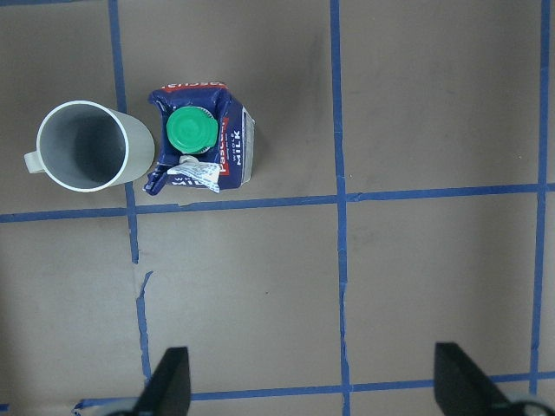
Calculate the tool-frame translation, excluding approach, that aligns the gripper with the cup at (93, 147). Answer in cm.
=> Left: 22.5cm and up: 9.9cm
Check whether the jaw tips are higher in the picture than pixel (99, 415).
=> Yes
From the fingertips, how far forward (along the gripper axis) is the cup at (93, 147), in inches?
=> ~12.1in
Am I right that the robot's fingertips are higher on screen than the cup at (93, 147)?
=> No
